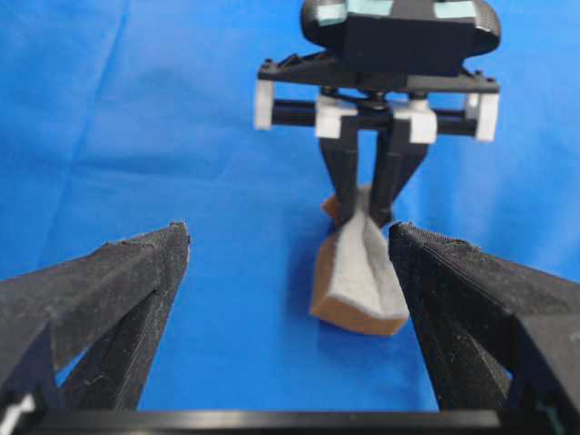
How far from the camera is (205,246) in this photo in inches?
16.00

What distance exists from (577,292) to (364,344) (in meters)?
0.28

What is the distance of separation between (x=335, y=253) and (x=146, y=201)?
15.5cm

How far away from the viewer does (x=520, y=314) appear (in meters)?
0.09

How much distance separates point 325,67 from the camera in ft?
1.01

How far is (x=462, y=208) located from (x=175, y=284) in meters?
0.32

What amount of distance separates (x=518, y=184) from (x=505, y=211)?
0.096ft

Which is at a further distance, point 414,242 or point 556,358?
point 414,242

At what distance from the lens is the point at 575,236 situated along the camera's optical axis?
16.69 inches

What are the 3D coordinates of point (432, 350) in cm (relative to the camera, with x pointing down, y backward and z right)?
(3.1, -13.3, 3.3)

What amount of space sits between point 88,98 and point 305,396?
0.30 m

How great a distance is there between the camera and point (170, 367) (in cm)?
36.0

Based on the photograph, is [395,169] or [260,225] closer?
[395,169]

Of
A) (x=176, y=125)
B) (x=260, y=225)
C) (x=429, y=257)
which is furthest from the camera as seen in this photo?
(x=176, y=125)

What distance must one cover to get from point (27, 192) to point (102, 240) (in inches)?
2.79

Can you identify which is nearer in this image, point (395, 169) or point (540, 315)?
point (540, 315)

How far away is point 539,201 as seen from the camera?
44.0 centimetres

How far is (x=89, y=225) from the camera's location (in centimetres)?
41.0

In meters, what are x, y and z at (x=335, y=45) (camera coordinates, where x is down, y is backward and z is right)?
(-0.081, -0.271, 0.021)

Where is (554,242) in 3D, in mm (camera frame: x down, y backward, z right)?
(18, -420, 191)

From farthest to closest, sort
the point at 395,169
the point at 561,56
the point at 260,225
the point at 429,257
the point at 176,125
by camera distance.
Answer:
the point at 561,56, the point at 176,125, the point at 260,225, the point at 395,169, the point at 429,257

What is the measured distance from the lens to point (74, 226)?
40.8cm

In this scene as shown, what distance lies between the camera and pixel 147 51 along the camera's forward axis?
19.98 inches
